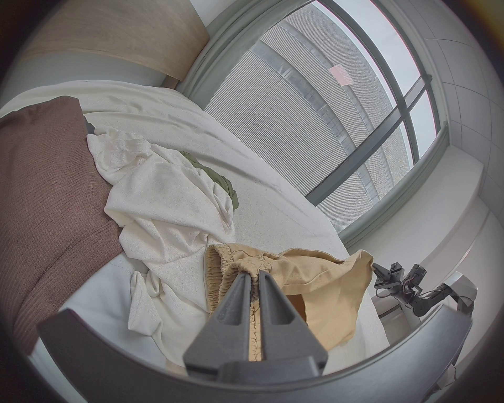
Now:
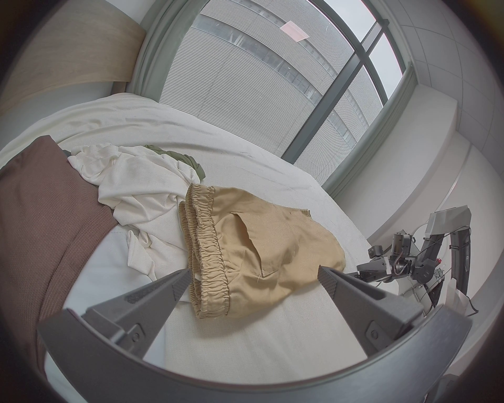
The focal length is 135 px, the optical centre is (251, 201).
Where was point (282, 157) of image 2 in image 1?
[306, 196]
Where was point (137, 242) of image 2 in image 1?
[145, 290]
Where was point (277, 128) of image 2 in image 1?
[308, 167]
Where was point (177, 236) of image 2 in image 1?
[199, 291]
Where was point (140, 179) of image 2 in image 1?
[166, 198]
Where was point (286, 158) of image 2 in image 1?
[310, 199]
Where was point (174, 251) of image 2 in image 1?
[191, 312]
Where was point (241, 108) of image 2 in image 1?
[279, 139]
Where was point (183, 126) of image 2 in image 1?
[222, 142]
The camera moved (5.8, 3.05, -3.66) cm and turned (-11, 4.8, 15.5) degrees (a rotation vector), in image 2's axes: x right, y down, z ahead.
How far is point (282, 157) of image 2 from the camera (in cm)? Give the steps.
Match in image 1: (306, 196)
Lens distortion: small
Corrected for the turn = (306, 196) rotated by (11, -4.8, -15.5) degrees = (288, 157)
Disparity in x = 288 − 282 = 6 px, too small to triangulate
Depth ≈ 145.6 cm
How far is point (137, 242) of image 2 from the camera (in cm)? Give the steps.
Match in image 1: (145, 290)
Lens distortion: too large to triangulate
Depth ≈ 12.1 cm
